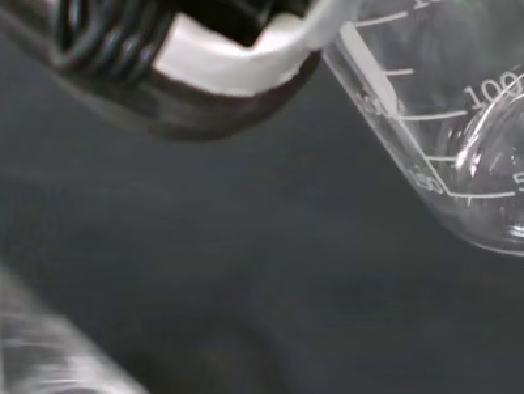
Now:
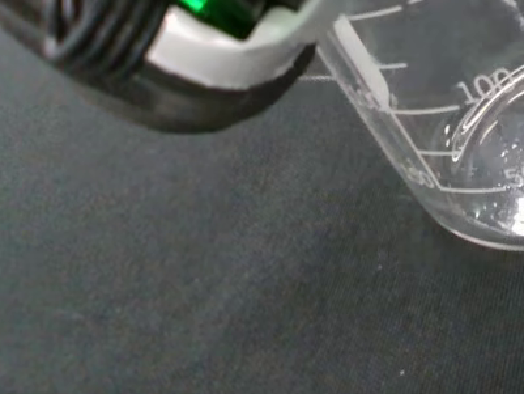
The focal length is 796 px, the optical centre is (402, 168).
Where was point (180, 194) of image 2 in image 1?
[301, 111]
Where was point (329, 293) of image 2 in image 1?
[394, 200]
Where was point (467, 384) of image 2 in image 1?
[461, 262]
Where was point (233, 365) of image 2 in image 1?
[339, 226]
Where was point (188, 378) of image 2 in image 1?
[314, 228]
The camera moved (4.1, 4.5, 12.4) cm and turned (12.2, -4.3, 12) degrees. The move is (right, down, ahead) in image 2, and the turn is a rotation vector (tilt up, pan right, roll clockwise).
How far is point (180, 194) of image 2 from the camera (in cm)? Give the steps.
In image 1: (301, 111)
Lens distortion: small
Without the rotation = (301, 111) rotated by (-12.2, 4.3, -12) degrees = (368, 296)
Parallax in x = 368 - 180 = 188 px
Pixels from centre = 368 - 402 = -34 px
Depth = (focal length * move right - pixels from centre * move ahead) / parallax = (796 * 4.1 - (-34) * 12.4) / 188 = (3263.6 - (-421.6)) / 188 = 3685.2 / 188 = 19.6 cm
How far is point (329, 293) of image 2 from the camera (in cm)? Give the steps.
In image 1: (394, 200)
Lens distortion: small
Without the rotation = (394, 200) rotated by (-12.2, 4.3, -12) degrees = (480, 368)
Parallax in x = 480 - 329 = 151 px
Pixels from centre = 480 - 402 = 78 px
Depth = (focal length * move right - pixels from centre * move ahead) / parallax = (796 * 4.1 - 78 * 12.4) / 151 = (3263.6 - 967.2) / 151 = 2296.4 / 151 = 15.2 cm
